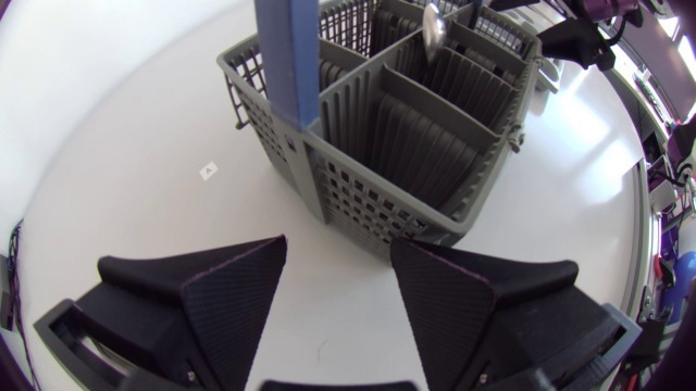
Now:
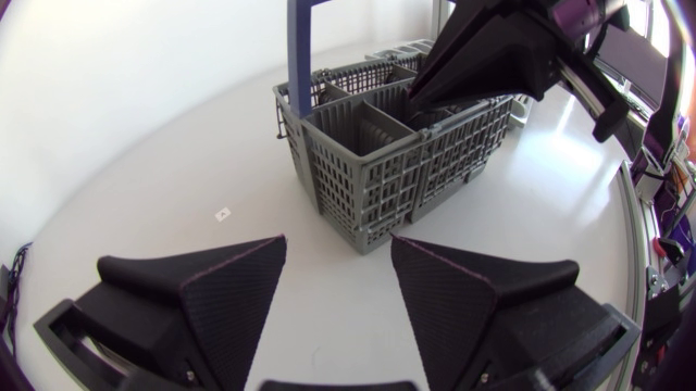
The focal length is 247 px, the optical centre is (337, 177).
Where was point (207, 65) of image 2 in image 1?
out of view
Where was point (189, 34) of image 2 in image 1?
out of view
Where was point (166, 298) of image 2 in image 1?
on the gripper
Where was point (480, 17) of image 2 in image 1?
out of view
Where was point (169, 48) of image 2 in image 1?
out of view
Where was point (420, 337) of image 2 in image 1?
on the gripper
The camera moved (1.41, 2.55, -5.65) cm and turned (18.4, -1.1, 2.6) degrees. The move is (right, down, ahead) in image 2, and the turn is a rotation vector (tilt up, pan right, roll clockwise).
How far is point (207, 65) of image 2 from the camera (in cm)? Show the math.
In image 1: out of view, so can't triangulate
Estimated depth ≈ 50.1 cm
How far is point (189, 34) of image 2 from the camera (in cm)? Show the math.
In image 1: out of view, so can't triangulate
Estimated depth ≈ 42.6 cm
